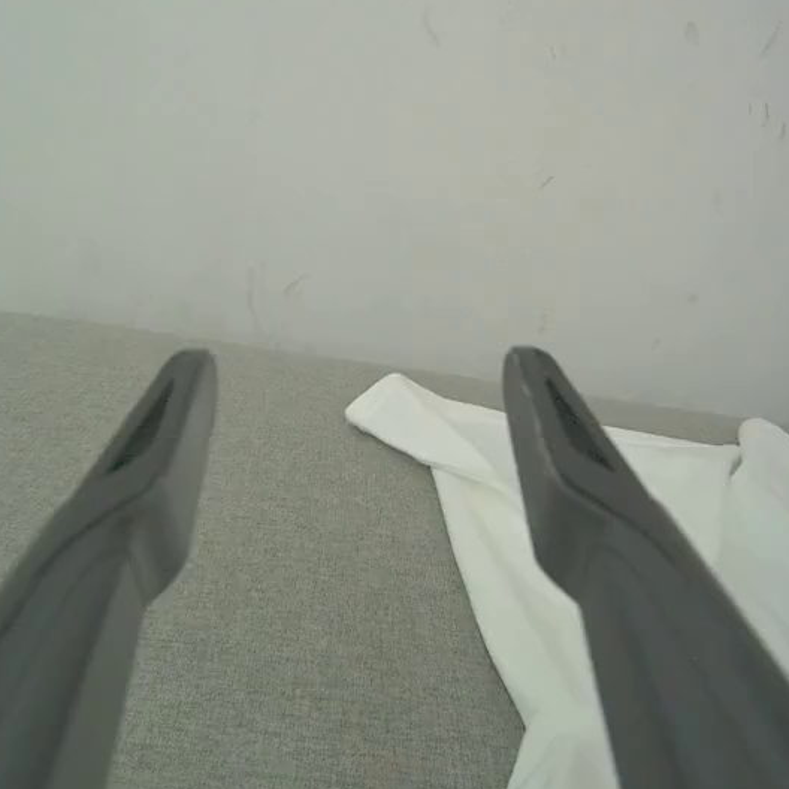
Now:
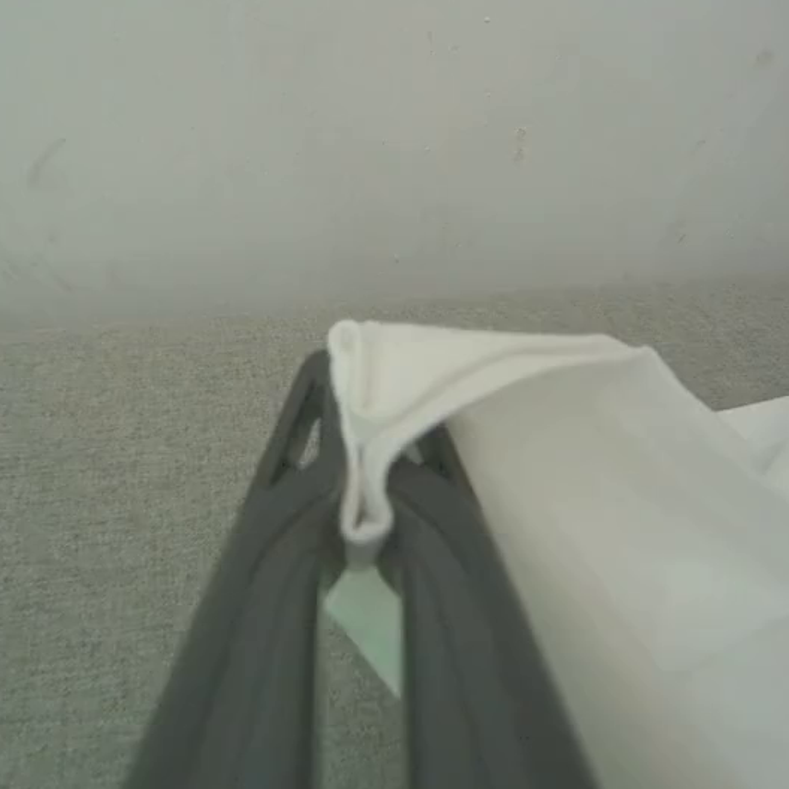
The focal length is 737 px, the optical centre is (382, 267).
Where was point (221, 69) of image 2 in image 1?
[364, 234]
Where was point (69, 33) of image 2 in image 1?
[297, 208]
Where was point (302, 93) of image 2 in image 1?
[402, 252]
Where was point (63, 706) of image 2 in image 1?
[283, 416]
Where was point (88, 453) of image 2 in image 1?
[289, 366]
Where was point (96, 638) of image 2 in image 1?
[294, 406]
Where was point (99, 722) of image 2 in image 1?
[295, 422]
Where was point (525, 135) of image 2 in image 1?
[520, 292]
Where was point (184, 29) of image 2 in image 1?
[350, 213]
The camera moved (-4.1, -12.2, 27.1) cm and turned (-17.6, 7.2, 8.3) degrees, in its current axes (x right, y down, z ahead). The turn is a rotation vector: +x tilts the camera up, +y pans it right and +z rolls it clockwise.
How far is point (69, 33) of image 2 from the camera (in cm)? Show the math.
In image 1: (297, 208)
Lens distortion: small
With the camera's turn undone = (297, 208) rotated by (17.6, -7.2, -8.3) degrees = (165, -15)
Shift in x = 165 - 69 = 96 px
Pixels from centre = 165 - 382 = -217 px
Depth = (focal length · move right - pixels from centre · move ahead) / shift = (737 · (-4.1) - (-217) · 27.1) / 96 = (-3021.7 - (-5880.7)) / 96 = 2859 / 96 = 29.8 cm
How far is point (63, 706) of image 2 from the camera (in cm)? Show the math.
In image 1: (283, 416)
Lens distortion: small
With the camera's turn undone = (283, 416) rotated by (17.6, -7.2, -8.3) degrees = (195, 208)
Shift in y = 208 - 706 = -498 px
Pixels from centre = 208 - 267 = -59 px
Depth = (focal length · move down - pixels from centre · move ahead) / shift = (737 · (-12.2) - (-59) · 27.1) / (-498) = (-8991.4 - (-1598.9)) / (-498) = -7392.5 / (-498) = 14.8 cm
